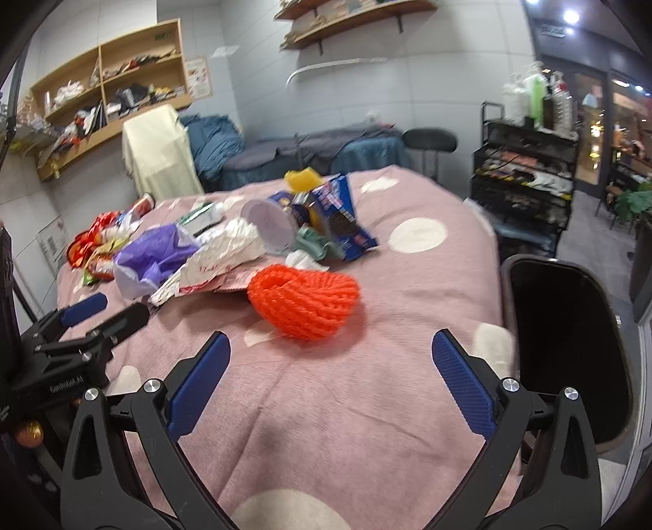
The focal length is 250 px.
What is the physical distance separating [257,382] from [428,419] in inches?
4.33

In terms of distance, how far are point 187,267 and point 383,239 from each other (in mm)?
219

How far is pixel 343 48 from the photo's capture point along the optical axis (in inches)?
48.32

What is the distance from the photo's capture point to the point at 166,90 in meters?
1.312

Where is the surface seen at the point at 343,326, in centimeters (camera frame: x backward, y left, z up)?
(-19.0, -1.0, -4.9)

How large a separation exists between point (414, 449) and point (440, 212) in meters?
0.290

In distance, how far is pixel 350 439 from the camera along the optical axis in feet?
0.367

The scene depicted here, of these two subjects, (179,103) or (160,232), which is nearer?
(160,232)

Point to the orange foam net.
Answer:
(304, 303)

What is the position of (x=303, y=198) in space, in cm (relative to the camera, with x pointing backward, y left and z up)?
(-29.3, 3.3, 7.8)

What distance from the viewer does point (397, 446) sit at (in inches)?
4.16

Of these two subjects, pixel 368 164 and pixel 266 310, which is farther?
pixel 368 164

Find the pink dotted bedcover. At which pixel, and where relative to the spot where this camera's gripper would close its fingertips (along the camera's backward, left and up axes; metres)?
(407, 293), offset (-0.071, -0.062, 0.011)

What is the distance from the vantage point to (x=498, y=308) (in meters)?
0.233

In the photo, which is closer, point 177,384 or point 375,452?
point 177,384

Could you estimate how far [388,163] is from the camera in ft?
3.805

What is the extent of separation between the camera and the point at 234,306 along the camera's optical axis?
255 millimetres

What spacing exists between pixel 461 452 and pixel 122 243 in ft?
2.969

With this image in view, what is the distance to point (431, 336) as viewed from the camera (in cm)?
16.1
